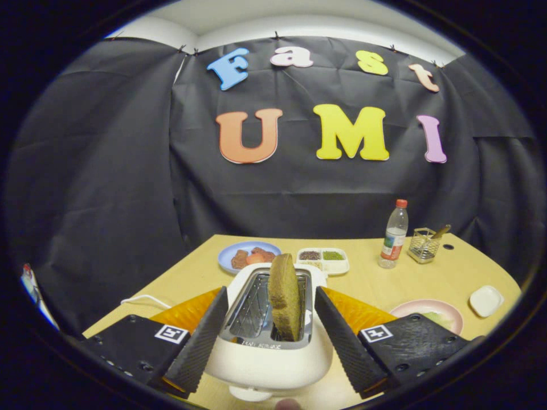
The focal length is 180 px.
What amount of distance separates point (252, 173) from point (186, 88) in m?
0.68

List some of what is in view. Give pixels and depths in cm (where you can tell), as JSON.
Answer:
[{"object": "white divided tray", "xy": [324, 259], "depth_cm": 53.0}, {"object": "white toaster", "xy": [273, 359]}, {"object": "pink plate", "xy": [427, 309]}, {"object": "white cord", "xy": [146, 295]}, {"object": "plastic bottle", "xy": [394, 234], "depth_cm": 42.3}, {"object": "small white dish", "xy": [485, 300]}]

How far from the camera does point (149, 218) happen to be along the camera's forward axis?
65.7 cm

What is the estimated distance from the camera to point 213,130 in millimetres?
793

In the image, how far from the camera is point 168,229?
758 millimetres

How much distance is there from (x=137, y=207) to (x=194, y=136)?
18.02 inches

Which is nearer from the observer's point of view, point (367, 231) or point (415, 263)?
point (415, 263)

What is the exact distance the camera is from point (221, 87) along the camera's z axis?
2.438ft

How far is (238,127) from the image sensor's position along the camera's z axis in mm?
785

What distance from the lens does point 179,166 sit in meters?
0.79

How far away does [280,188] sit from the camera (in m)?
0.82

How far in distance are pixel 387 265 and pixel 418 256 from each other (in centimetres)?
13.2

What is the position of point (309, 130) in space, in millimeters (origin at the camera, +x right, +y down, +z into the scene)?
(160, -389, 761)

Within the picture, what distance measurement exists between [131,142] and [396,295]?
3.516 feet

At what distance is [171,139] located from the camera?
2.420 feet

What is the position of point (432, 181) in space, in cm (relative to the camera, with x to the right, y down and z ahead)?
(84.4, -15.1, 68.6)

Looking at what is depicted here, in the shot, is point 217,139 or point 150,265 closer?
point 150,265

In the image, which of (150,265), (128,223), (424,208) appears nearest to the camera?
(128,223)
